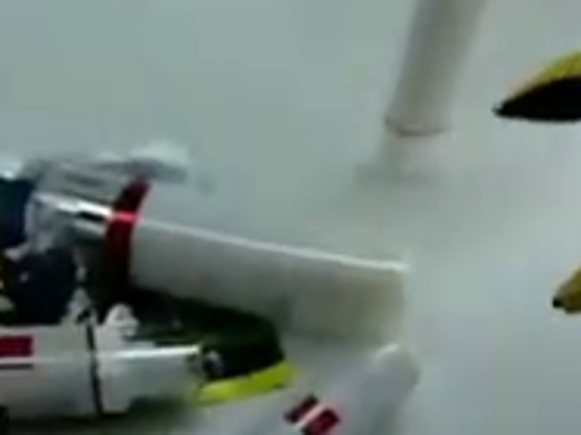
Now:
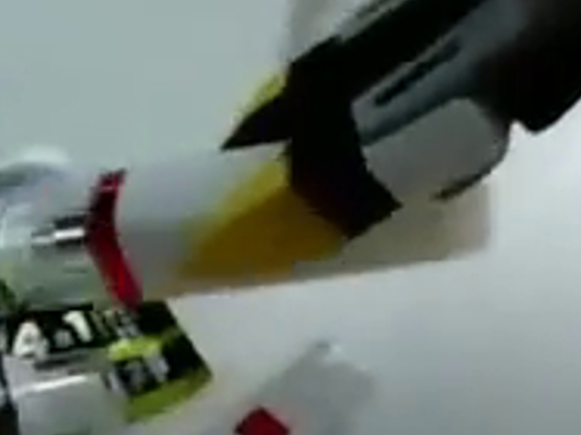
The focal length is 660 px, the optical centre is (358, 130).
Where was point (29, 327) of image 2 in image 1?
[121, 306]
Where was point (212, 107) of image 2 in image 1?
[334, 122]
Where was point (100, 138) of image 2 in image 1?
[218, 136]
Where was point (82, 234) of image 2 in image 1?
moved
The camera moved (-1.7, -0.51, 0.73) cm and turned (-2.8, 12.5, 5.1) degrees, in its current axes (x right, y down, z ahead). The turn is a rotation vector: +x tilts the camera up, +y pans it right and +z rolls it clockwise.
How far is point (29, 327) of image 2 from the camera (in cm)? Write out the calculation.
Match in image 1: (121, 306)
Lens distortion: too large to triangulate
Estimated depth ≈ 23.2 cm
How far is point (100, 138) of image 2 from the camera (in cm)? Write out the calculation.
Match in image 1: (218, 136)
Lens distortion: too large to triangulate
Estimated depth ≈ 34.3 cm
